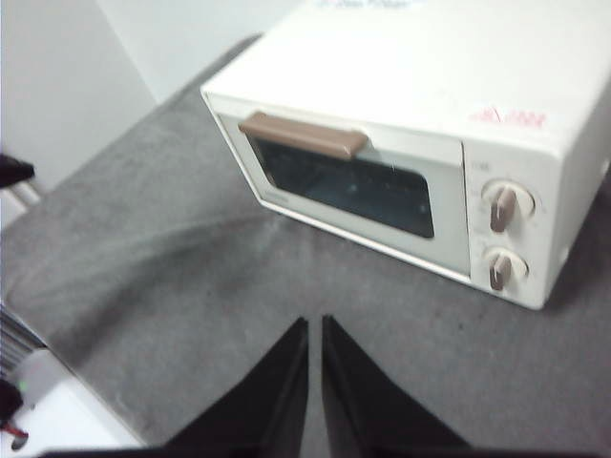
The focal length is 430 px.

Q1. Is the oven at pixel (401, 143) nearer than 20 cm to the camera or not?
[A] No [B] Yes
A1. [A]

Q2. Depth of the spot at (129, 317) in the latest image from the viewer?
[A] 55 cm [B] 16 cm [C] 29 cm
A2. [A]

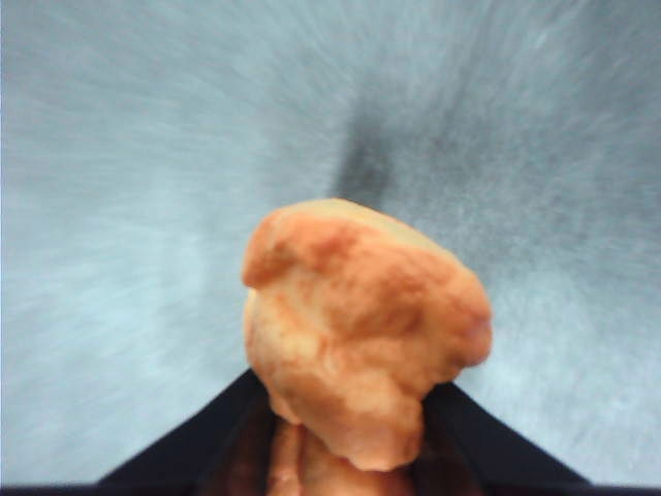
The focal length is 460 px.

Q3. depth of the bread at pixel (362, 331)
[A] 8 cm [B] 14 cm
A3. [A]

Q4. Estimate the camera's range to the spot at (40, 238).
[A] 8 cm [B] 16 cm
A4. [B]

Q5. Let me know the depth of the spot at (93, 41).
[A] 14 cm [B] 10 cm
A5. [A]

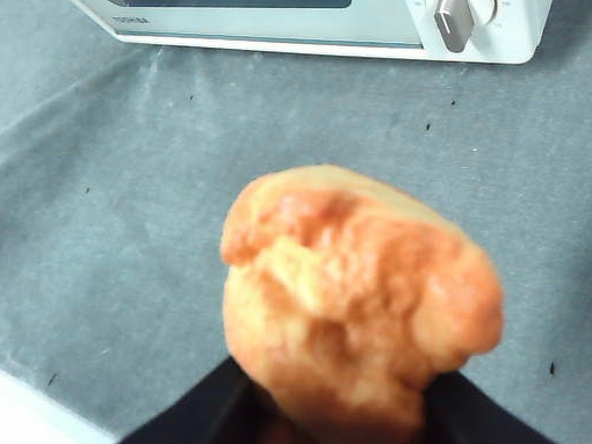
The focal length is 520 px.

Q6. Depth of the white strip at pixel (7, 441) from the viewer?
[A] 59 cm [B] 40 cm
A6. [B]

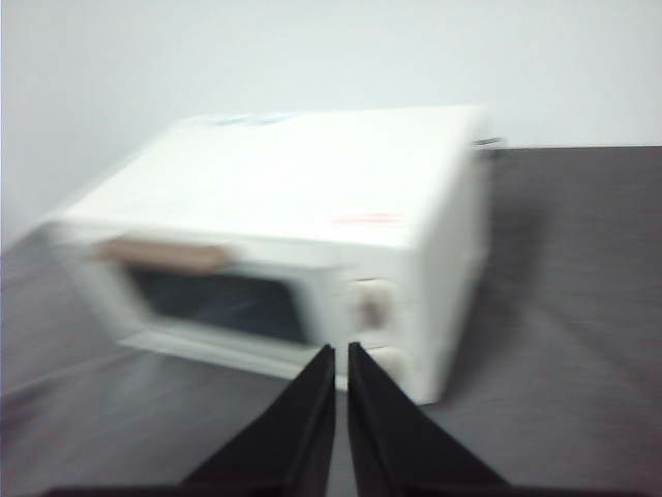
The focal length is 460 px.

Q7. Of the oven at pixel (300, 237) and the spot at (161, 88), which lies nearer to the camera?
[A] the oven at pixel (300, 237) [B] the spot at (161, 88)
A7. [A]

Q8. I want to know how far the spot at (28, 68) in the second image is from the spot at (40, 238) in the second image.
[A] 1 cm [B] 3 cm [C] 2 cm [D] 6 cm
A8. [D]

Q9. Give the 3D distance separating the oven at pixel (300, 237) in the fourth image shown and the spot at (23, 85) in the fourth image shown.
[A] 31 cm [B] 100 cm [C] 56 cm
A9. [B]

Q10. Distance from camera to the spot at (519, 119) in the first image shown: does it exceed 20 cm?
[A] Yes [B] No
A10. [A]

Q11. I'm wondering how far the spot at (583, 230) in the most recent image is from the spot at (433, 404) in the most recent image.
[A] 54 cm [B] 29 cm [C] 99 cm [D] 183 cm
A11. [B]

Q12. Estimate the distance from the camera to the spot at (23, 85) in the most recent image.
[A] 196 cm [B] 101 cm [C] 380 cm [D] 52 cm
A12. [B]

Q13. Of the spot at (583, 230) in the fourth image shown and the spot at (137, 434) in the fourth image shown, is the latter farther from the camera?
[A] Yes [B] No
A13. [B]

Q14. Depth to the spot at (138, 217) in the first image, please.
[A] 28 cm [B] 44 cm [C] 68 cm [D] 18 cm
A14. [C]

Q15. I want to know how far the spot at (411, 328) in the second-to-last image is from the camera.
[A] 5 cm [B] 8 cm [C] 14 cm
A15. [B]

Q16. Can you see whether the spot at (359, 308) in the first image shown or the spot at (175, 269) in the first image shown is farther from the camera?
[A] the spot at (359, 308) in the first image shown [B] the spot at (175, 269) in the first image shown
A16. [B]

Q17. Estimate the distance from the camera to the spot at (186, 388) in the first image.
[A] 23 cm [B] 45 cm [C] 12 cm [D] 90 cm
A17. [B]

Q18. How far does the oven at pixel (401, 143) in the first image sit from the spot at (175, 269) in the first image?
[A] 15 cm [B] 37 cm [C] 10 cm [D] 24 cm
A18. [B]

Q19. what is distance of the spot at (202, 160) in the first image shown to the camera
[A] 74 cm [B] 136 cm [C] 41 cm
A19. [A]

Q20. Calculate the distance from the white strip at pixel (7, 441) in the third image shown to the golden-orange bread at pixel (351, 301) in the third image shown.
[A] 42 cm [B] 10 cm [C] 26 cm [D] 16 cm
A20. [A]

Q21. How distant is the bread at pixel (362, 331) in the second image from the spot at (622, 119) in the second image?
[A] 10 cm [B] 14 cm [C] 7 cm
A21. [A]

